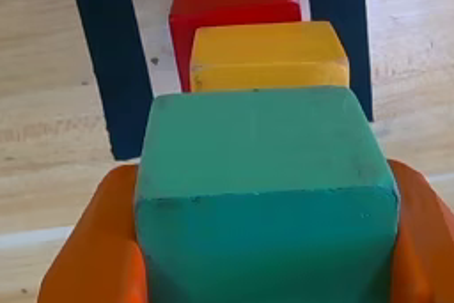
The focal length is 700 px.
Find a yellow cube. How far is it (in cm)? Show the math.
Location: (238, 57)
Opposite edges: (191, 59), (345, 53)
Span in the image = sqrt((345 - 191)^2 + (59 - 53)^2) = 154 px
Physical span: about 3.8 cm
Distance from the camera = focal length * physical span / span in the image = 700 * 3.8 / 154 = 17.3 cm
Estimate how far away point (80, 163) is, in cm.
27.8
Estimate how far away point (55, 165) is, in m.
0.278
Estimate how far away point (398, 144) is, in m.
0.272
